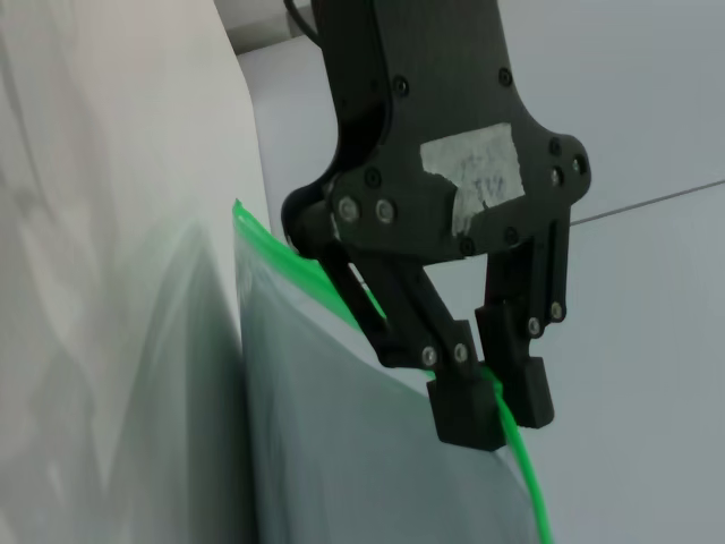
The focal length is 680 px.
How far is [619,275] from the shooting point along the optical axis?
1.823 ft

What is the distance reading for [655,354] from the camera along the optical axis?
1.716 ft

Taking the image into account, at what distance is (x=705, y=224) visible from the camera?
567 millimetres

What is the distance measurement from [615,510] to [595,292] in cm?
16.6

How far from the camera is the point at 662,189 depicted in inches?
23.25

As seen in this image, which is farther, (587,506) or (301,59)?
(301,59)

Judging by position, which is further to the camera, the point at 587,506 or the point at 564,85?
the point at 564,85

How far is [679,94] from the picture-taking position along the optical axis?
2.088ft

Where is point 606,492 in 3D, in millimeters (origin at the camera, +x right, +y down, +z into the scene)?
(165, 153, 484)

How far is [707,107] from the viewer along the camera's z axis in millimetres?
627

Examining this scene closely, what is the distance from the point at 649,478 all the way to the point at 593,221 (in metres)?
0.214

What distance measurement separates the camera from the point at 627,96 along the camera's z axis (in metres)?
0.644

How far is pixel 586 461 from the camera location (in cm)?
49.4

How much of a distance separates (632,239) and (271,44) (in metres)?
0.463

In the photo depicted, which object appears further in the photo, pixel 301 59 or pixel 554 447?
pixel 301 59

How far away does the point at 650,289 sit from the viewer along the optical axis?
1.791 ft

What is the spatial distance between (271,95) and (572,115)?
315 mm

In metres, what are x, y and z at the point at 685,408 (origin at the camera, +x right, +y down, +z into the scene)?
(0.230, 0.098, 0.504)

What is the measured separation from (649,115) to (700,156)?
0.061m

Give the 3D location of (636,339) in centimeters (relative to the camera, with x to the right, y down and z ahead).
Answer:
(20.4, 5.0, 52.9)
